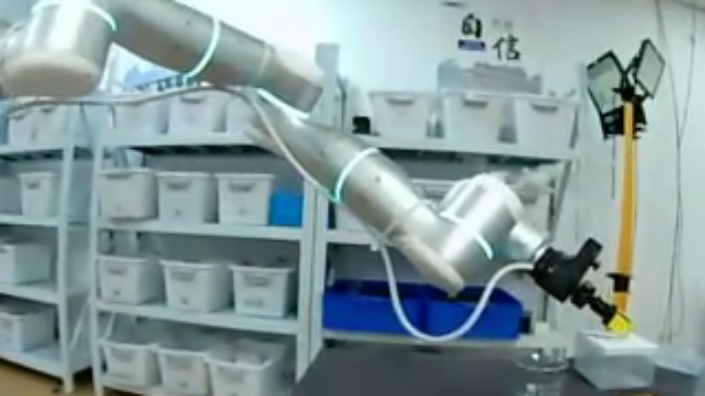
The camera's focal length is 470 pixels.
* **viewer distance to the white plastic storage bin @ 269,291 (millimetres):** 2069
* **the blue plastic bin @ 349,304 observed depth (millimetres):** 1926
